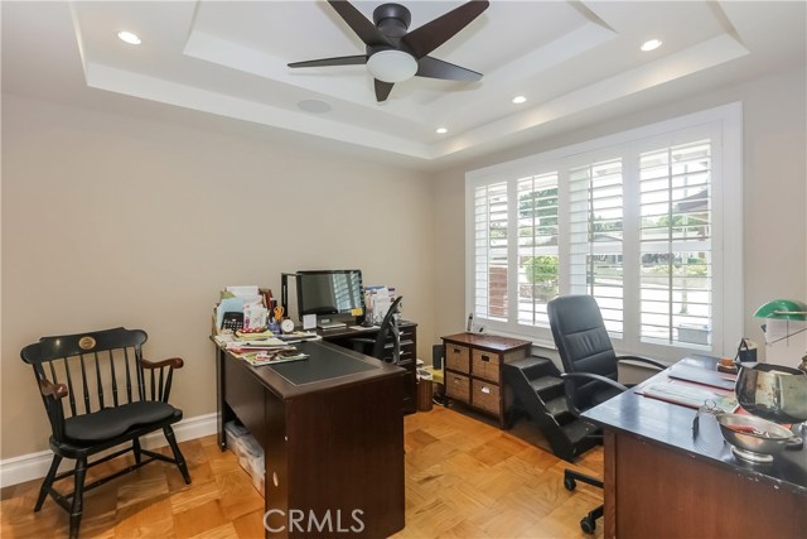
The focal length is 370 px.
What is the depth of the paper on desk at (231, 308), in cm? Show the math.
Opposite edges: (221, 299), (221, 327)
Physical span ~ 20.1 cm
Span in the image = 327 - 299 = 28 px
Depth = focal length * physical span / span in the image = 370 * 20.1 / 28 = 265.6 cm
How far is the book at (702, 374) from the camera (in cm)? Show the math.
Opposite edges: (669, 368), (735, 382)
Physical span ~ 34.5 cm
Span in the image = sqrt((735 - 669)**2 + (382 - 368)**2) = 67 px
Depth = focal length * physical span / span in the image = 370 * 34.5 / 67 = 190.5 cm
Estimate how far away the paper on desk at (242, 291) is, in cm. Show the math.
Opposite edges: (226, 291), (259, 291)
Physical span ~ 24.9 cm
Span in the image = 259 - 226 = 33 px
Depth = focal length * physical span / span in the image = 370 * 24.9 / 33 = 279.2 cm
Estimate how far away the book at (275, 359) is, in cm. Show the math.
Opposite edges: (244, 360), (307, 354)
Physical span ~ 36.8 cm
Span in the image = sqrt((307 - 244)**2 + (360 - 354)**2) = 63 px
Depth = focal length * physical span / span in the image = 370 * 36.8 / 63 = 216.1 cm
